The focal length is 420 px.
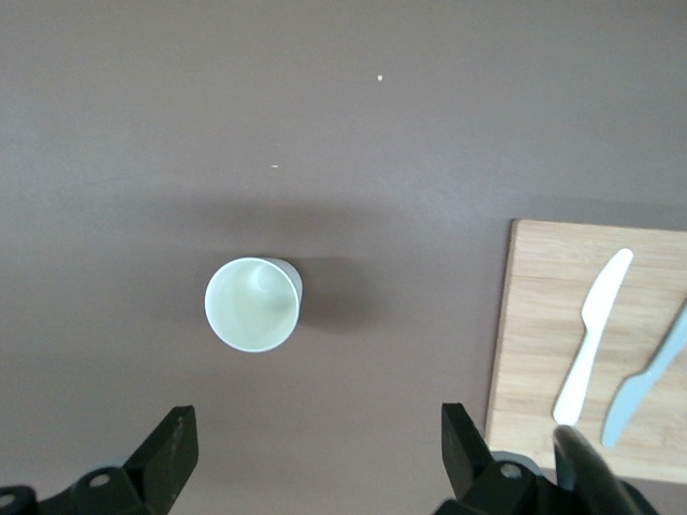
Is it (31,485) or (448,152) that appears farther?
(31,485)

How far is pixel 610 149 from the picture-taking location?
1.215 ft

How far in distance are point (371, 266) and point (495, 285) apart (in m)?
0.12

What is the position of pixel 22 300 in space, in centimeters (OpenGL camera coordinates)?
(-33.4, -4.3, -42.4)

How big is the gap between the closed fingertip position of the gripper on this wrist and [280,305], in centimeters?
24.5

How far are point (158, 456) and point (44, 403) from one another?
425 millimetres

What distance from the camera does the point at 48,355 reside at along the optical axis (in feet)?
1.41

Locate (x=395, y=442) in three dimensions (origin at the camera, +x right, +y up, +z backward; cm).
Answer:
(4.9, -18.4, -41.5)

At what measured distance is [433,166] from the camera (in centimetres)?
38.2

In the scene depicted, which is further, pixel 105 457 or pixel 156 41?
pixel 105 457

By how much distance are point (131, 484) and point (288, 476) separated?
0.36 metres

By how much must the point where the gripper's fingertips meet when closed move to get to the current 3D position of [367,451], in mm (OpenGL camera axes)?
(32, -135, -255)

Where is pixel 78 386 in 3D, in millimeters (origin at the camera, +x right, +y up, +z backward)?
(-280, -134, -431)

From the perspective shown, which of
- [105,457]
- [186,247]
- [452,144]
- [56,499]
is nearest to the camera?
[56,499]

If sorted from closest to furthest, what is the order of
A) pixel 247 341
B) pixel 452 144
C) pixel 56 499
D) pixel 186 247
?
1. pixel 56 499
2. pixel 247 341
3. pixel 452 144
4. pixel 186 247

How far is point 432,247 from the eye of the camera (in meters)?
0.39

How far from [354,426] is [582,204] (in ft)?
1.00

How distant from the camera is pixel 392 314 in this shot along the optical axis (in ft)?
1.31

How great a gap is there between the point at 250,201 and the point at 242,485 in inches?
11.63

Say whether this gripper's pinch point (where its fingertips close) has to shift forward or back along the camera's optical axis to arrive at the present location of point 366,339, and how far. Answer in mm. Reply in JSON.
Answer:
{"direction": "forward", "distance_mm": 242}

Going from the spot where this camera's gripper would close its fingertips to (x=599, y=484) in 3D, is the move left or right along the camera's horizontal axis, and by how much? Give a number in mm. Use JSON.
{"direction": "right", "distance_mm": 69}

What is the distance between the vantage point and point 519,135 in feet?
1.23

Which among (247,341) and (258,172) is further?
(258,172)

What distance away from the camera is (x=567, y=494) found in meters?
0.10

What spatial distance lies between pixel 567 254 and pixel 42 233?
19.94 inches

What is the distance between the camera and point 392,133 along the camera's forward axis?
15.01 inches

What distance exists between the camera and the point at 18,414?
0.44 metres
